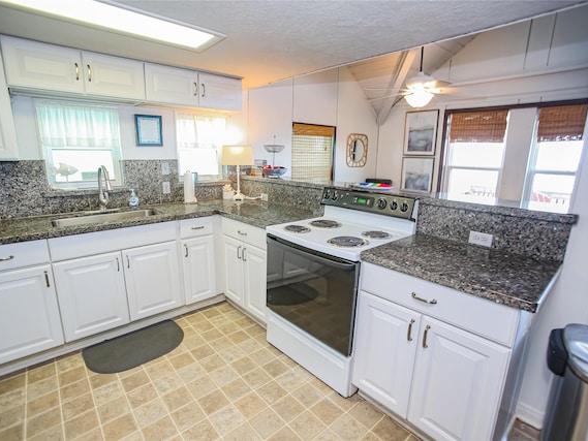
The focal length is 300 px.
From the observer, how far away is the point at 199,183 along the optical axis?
3.15 m

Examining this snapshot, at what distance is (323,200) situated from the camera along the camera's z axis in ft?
7.98

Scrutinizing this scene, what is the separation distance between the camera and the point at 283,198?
294 cm

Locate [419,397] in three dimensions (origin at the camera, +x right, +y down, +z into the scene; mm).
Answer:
(611, 865, 1493)

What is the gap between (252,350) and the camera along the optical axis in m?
2.26

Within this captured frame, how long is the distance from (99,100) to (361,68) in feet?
12.6

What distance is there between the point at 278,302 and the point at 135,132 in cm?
199

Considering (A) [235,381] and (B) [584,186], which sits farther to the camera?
(A) [235,381]

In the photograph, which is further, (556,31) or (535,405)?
(556,31)

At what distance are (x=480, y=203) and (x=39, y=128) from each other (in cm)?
308

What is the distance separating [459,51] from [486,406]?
203 inches

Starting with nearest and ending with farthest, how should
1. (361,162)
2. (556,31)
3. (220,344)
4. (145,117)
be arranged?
(220,344) → (145,117) → (556,31) → (361,162)

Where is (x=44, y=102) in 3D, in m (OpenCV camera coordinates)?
(-1.88, -0.89, 2.28)

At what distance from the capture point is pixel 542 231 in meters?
1.54

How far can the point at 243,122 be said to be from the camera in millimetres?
3454

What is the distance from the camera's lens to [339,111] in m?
4.97

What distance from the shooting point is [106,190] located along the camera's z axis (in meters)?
2.55

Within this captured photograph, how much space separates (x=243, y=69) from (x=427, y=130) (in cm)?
388

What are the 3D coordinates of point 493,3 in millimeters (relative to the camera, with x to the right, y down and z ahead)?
(905, -985, 1389)

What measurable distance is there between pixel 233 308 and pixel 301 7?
7.84ft

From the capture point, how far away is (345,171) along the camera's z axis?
17.6ft

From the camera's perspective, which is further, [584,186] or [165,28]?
[165,28]

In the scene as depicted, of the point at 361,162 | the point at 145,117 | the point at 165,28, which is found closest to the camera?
the point at 165,28
